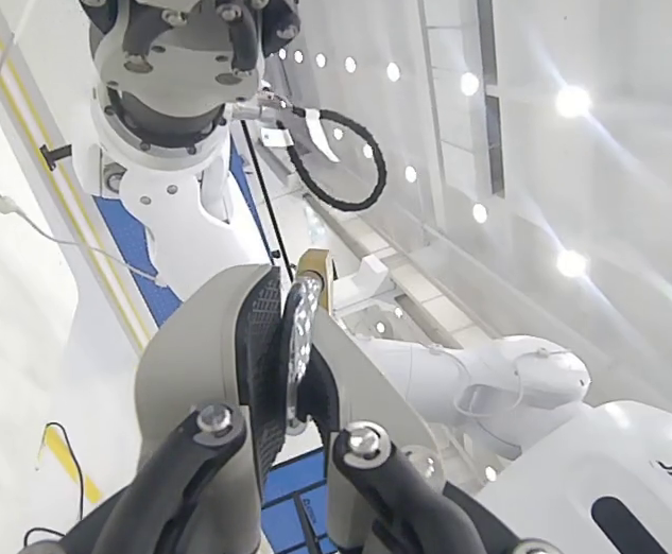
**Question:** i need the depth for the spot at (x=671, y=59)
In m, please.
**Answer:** 6.82

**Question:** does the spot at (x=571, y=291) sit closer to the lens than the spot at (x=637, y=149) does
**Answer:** No.

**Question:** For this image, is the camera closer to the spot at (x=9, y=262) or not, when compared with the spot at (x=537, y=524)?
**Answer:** No.

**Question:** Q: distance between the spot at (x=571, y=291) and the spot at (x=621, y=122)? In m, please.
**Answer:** 2.67

